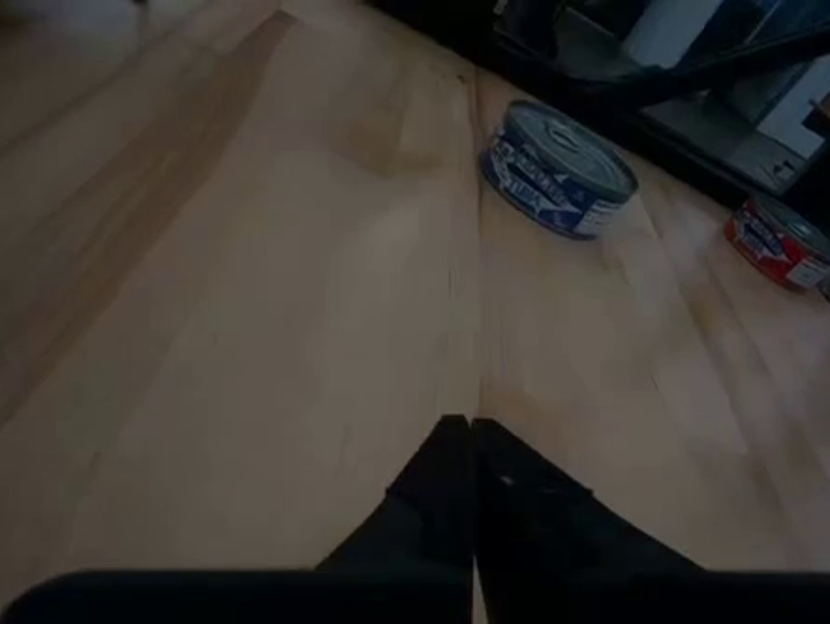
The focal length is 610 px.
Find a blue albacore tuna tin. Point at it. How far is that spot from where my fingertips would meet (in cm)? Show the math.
Where the fingertips would meet: pixel (479, 450), depth ≈ 11.0 cm
Blue albacore tuna tin: pixel (558, 171), depth ≈ 30.4 cm
Ahead = object depth − fingertip depth = 30.4 − 11.0 = 19.4 cm
Right of the fingertips ≈ 5.8 cm
Down from the fingertips ≈ -10.5 cm
Distance = √(ahead² + right² + down²) = √(19.4² + 5.8² + (-10.5)²) = 22.8 cm
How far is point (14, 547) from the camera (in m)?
0.108
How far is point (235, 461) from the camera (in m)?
0.141
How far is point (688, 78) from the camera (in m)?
0.498
